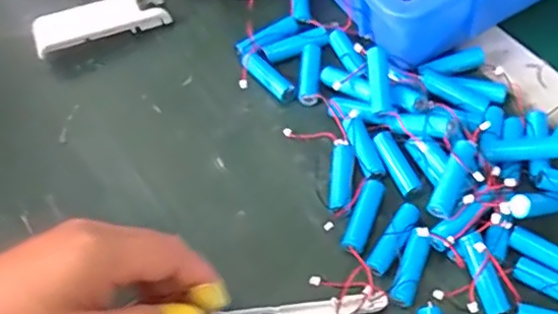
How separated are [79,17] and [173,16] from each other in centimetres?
7.1

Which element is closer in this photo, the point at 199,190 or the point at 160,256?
the point at 160,256

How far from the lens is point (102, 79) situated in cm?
50.4

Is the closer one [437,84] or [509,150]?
[509,150]

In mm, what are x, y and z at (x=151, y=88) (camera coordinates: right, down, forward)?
(-94, -50, 483)

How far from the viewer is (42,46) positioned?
498mm

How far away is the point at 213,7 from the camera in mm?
522

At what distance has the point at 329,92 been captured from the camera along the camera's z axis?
43.4 cm

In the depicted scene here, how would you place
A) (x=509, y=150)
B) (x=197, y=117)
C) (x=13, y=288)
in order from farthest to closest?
(x=197, y=117), (x=509, y=150), (x=13, y=288)

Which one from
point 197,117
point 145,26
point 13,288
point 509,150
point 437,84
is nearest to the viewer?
point 13,288

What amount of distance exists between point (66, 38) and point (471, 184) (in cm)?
33.4

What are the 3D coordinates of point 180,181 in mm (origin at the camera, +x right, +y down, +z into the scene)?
(-67, 19, 433)

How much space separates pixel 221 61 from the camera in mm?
483

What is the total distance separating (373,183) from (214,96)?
5.88 inches

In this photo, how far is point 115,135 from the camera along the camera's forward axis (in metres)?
0.462

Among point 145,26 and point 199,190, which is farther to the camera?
point 145,26

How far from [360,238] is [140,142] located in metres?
0.182

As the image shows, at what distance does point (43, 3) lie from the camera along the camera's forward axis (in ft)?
1.812

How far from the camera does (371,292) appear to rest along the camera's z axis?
0.344 m

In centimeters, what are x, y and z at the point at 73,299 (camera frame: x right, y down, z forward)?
(-9.1, 6.6, 28.0)

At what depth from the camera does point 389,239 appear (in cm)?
36.0

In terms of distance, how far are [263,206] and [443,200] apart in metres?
0.123

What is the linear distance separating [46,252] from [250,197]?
0.151 metres
